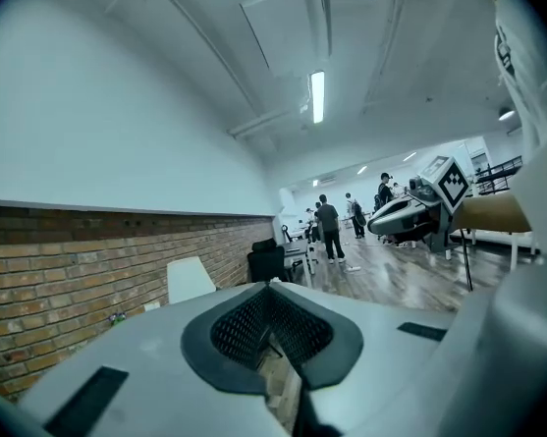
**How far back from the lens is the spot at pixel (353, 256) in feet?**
11.0 feet

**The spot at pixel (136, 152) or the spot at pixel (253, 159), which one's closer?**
the spot at pixel (136, 152)

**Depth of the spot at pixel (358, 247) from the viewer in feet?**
12.7 feet

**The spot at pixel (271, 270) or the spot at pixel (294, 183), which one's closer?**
the spot at pixel (271, 270)

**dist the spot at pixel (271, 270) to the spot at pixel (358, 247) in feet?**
10.3 feet

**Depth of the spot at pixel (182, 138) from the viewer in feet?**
3.5 feet

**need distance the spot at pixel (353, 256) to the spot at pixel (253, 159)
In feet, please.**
10.6 feet

